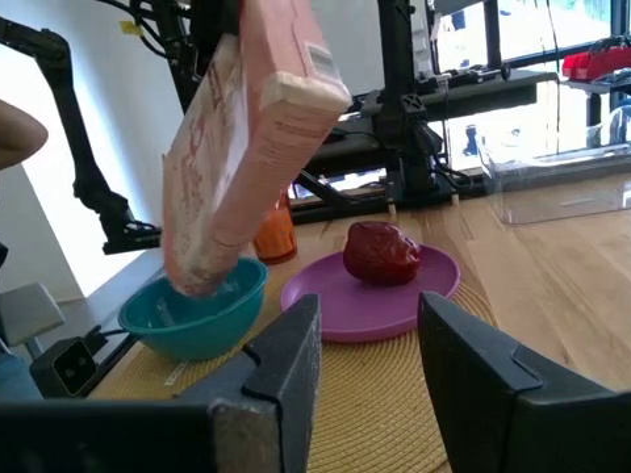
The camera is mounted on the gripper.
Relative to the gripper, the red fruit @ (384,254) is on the right.
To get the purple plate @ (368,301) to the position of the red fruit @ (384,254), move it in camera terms 1.6 cm to the right, 5.2 cm up and 0.8 cm back.
